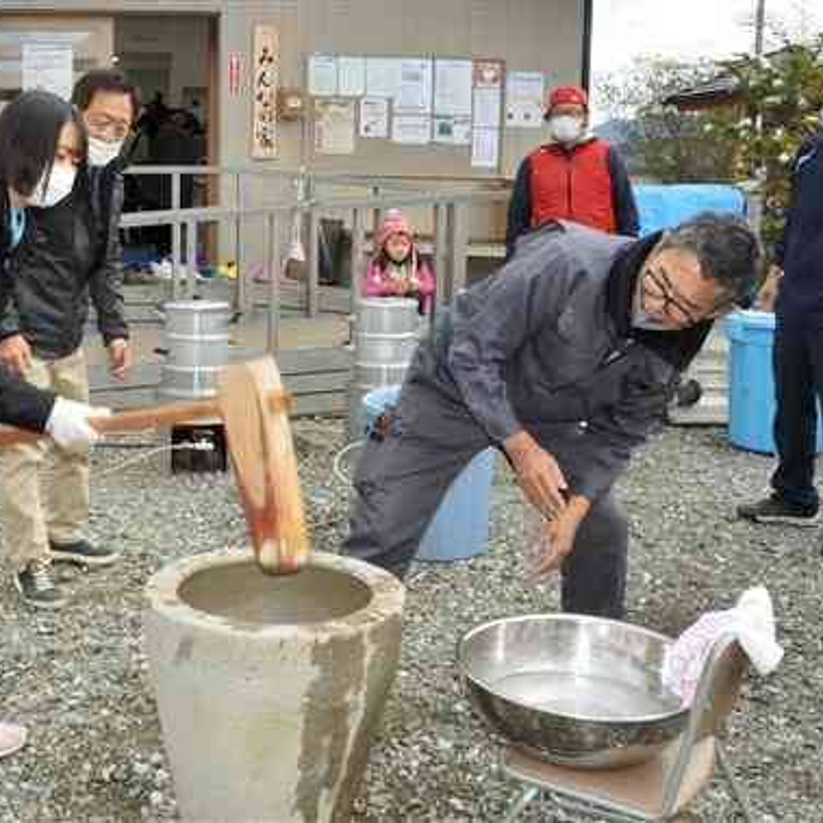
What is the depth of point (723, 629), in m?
2.602
